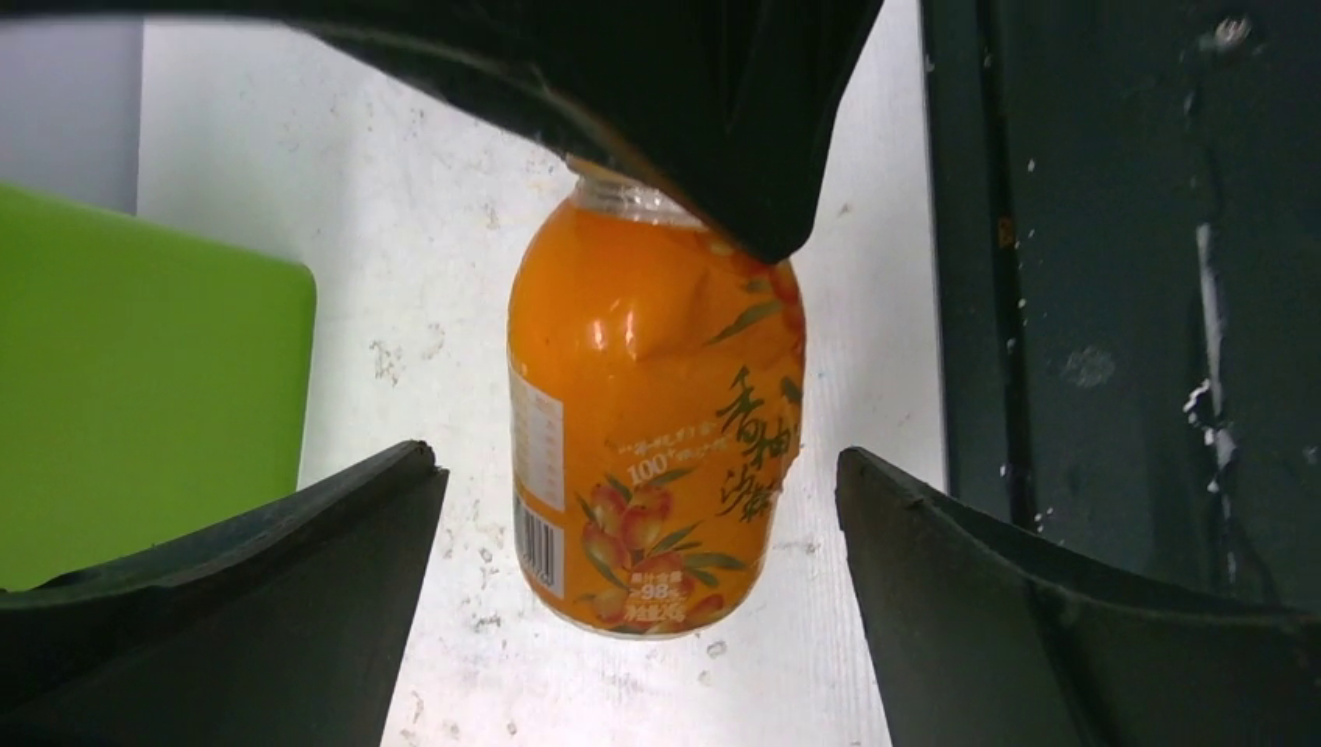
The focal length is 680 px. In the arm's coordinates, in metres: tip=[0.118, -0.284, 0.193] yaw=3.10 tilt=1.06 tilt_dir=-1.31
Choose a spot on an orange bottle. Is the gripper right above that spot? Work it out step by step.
Orange bottle: pixel (658, 335)
Spot straight below the gripper: (633, 458)
Offset right in the image ≈ 0.021 m
Offset up in the image ≈ 0.022 m
Image right, in the arm's axes = (cos(yaw), sin(yaw)) = (cos(3.10), sin(3.10)) = (-0.999, 0.042)
Image up, in the arm's axes = (-sin(yaw), cos(yaw)) = (-0.042, -0.999)
Move = offset right × image right + offset up × image up = 0.021 × (-0.999, 0.042) + 0.022 × (-0.042, -0.999) = (-0.022, -0.021) m
Target = tip + move = (0.118, -0.284) + (-0.022, -0.021) = (0.096, -0.305) m
Distance to move = √((-0.022)² + (-0.021)²) = 0.030 m
Lined up (within 0.02 m)? 0.030 ≥ 0.02, so no
